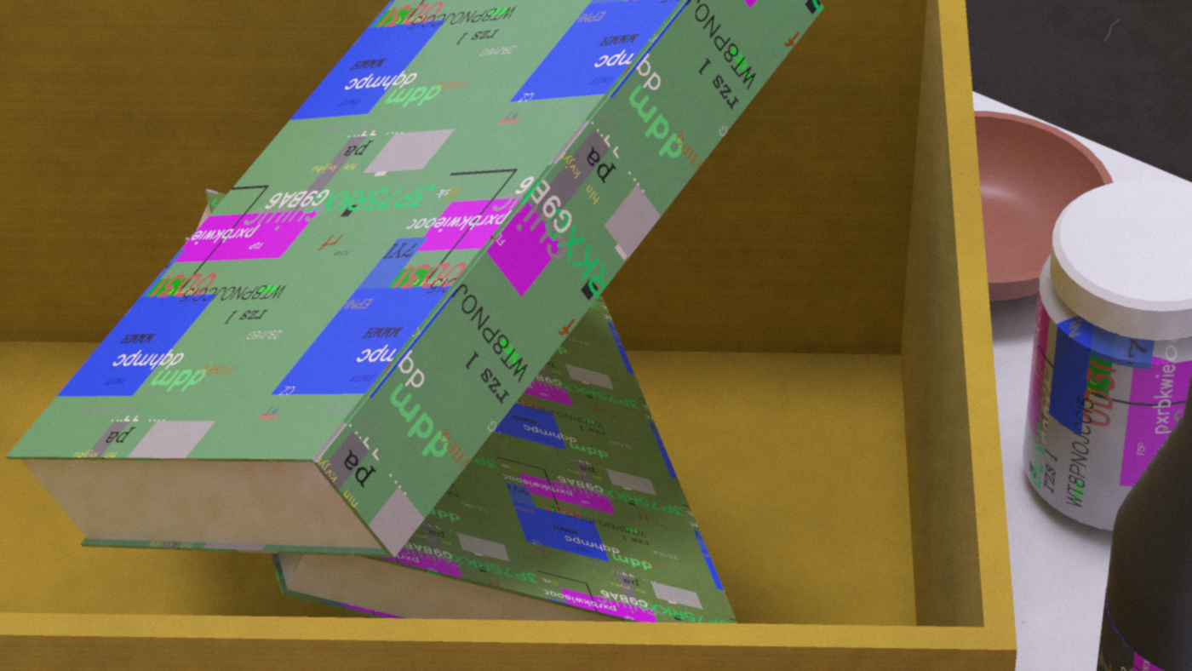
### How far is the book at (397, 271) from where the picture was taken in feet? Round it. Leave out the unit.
4

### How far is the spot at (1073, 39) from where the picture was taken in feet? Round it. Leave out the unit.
10

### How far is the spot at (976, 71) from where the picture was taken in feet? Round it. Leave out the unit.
10

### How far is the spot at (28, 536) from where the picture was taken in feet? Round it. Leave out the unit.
5

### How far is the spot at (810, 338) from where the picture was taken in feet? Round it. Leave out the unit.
5

